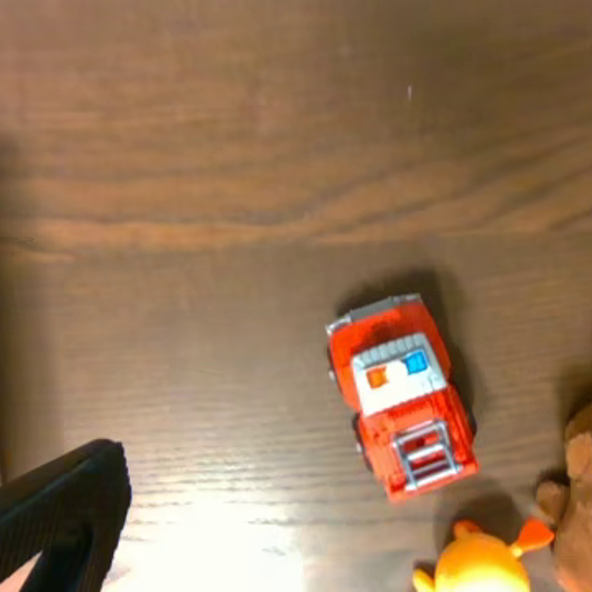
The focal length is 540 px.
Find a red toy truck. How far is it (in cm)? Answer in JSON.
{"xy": [388, 356], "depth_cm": 24.8}
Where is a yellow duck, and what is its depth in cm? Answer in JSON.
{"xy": [481, 566], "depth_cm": 27.7}
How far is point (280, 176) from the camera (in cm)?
31.8
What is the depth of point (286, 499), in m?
0.310
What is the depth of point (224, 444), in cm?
31.1
